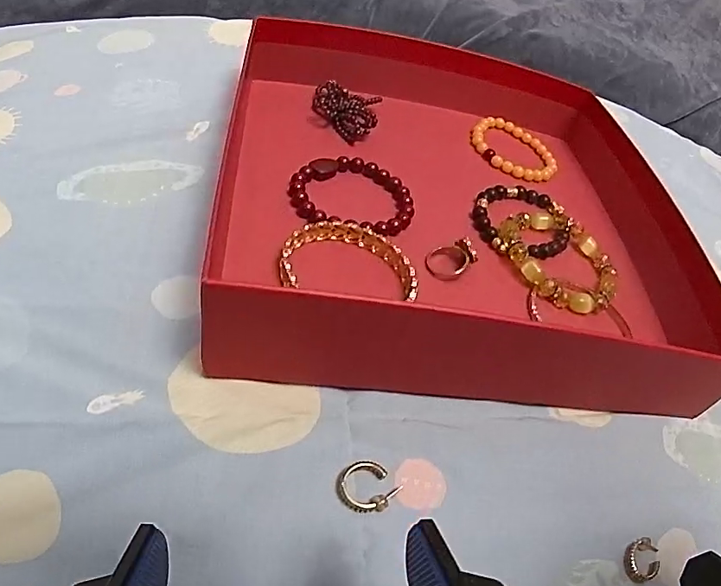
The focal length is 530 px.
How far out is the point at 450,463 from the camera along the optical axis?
0.604 ft

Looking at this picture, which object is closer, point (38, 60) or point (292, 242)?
point (292, 242)

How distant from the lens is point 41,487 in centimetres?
14.1

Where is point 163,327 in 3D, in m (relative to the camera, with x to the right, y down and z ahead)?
(-0.075, 0.012, 0.194)

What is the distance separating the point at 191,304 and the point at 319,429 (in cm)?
7.3

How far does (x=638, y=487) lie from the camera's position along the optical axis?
0.197 m

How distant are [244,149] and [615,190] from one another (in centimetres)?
23.4

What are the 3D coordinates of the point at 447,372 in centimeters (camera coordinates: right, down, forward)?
(3.1, 2.8, 18.8)

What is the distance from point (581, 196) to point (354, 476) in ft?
0.839

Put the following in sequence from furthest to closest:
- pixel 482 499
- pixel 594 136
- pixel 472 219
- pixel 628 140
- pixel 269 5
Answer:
pixel 269 5
pixel 594 136
pixel 628 140
pixel 472 219
pixel 482 499

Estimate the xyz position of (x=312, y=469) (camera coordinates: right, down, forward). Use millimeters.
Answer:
(-15, 59, 170)

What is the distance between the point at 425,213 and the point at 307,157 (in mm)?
71

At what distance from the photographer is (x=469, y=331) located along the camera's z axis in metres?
0.169

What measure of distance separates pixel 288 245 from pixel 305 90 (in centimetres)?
16.4

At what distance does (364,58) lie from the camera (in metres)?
0.334

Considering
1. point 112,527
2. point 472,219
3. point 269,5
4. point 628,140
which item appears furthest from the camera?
point 269,5

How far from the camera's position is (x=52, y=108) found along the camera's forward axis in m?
0.284

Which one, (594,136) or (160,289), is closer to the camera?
(160,289)

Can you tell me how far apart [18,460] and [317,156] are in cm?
21.4

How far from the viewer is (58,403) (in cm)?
16.2

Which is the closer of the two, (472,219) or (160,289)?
(160,289)

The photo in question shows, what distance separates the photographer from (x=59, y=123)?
273mm

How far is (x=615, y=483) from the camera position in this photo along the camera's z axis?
196mm
